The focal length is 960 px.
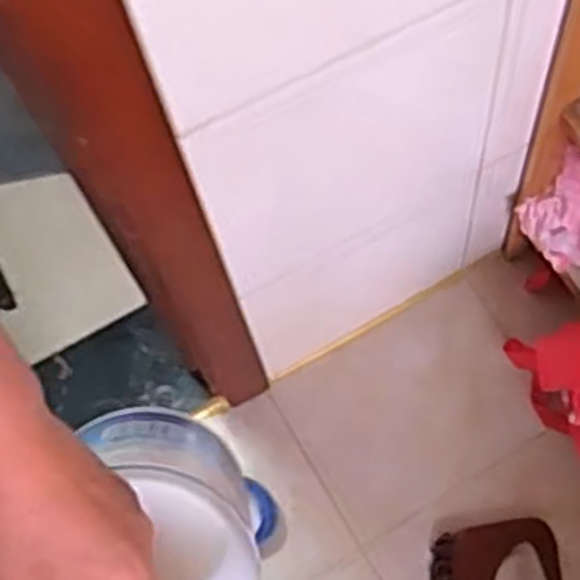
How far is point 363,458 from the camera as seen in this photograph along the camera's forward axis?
1169mm

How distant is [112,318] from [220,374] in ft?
0.56

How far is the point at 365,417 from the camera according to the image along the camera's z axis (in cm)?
118.6

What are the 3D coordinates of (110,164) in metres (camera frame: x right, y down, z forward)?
(-0.121, -0.086, 0.686)

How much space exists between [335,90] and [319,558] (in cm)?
60.5

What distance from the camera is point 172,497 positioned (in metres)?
0.55

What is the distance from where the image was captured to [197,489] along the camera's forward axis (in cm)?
56.6

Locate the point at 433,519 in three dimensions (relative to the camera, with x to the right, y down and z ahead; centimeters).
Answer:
(17.1, 27.5, 112.3)

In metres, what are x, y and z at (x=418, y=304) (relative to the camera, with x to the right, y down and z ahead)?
(0.166, 0.018, 1.221)

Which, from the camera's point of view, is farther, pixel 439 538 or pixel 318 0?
pixel 439 538

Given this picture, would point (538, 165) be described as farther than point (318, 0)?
Yes

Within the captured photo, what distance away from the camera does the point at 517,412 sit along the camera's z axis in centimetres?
114.9

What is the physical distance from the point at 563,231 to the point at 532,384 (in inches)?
7.86

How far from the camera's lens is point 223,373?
114.7cm

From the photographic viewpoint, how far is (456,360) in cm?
118.6

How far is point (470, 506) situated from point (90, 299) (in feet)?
1.74

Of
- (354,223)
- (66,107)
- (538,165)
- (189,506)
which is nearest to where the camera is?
(189,506)

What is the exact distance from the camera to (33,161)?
133.5 cm

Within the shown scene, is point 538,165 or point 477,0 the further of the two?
point 538,165

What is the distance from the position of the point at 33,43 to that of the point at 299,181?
29.8 cm

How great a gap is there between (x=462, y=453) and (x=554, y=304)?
0.727ft

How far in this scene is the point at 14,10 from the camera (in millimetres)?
557

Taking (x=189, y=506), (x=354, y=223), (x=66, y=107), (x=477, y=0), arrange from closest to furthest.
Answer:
1. (x=189, y=506)
2. (x=66, y=107)
3. (x=477, y=0)
4. (x=354, y=223)
